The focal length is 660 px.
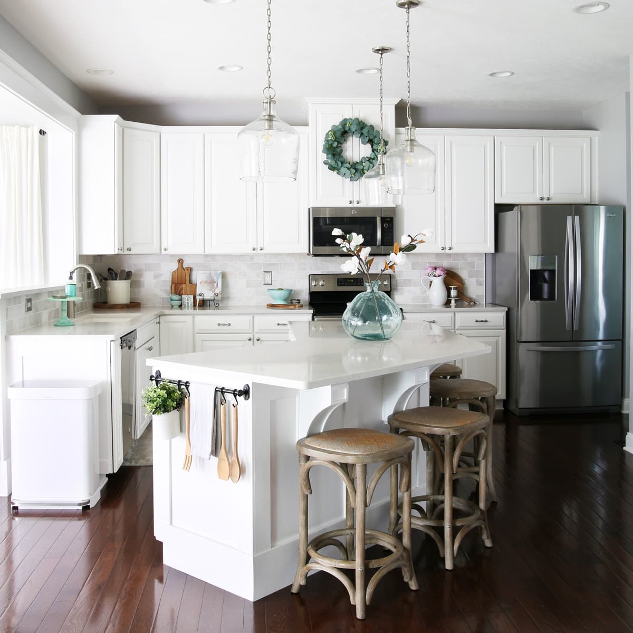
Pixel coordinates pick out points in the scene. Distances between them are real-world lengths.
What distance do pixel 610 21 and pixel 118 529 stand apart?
3869 millimetres

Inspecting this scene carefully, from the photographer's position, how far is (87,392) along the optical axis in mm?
3473

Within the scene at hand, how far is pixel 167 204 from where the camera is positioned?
18.6 feet

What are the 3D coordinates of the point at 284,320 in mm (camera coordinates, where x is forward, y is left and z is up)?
(5586, 268, -33)

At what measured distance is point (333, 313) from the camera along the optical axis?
579cm

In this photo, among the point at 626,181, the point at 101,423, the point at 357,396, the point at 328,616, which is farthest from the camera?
the point at 626,181

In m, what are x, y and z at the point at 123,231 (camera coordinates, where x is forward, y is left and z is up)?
(5.52, 1.60, 0.71)

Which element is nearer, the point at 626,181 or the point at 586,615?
the point at 586,615

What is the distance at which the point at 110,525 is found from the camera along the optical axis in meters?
3.23

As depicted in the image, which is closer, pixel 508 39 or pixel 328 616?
pixel 328 616

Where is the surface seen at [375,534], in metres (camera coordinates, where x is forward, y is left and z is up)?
(2.66, -0.24, -0.87)

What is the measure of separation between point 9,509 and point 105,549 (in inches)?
32.4

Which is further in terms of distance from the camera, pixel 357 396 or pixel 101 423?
pixel 101 423

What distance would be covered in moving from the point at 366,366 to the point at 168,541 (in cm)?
112

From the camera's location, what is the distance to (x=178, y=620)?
2.36 m

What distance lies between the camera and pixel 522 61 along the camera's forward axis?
4.64m

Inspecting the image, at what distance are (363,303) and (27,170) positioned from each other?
111 inches

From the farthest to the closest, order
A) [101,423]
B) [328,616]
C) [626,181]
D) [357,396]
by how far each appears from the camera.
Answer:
[626,181]
[101,423]
[357,396]
[328,616]

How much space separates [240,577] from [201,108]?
4.51 m

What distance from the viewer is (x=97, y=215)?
5277 mm

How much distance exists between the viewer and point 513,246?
5.59m

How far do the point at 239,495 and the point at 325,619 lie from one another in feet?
1.76

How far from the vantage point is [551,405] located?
557 cm
